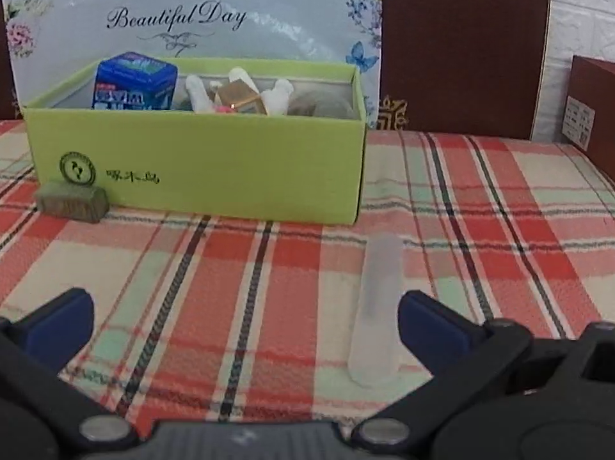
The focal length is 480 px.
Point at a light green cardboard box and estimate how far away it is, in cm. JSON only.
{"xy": [177, 161], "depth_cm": 35.5}
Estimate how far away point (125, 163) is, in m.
0.366
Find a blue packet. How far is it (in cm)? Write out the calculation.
Pixel: (131, 80)
Opposite edges: (95, 80), (176, 80)
Size in pixels = 176 − 95 = 81 px
True size ≈ 6.6 cm
Distance = focal length × true size / size in pixels = 480 × 6.6 / 81 = 39.1 cm
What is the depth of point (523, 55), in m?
0.479
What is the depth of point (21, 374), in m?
0.067
